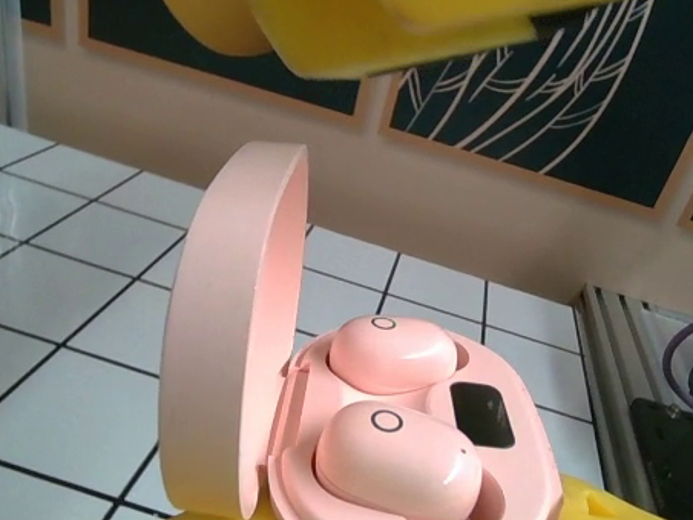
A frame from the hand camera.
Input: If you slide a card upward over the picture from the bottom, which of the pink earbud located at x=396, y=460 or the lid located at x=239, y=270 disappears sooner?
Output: the pink earbud
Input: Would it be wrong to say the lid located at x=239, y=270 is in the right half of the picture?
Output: yes
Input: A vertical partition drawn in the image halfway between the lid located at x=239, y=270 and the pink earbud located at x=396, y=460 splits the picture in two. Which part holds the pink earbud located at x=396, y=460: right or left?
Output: right
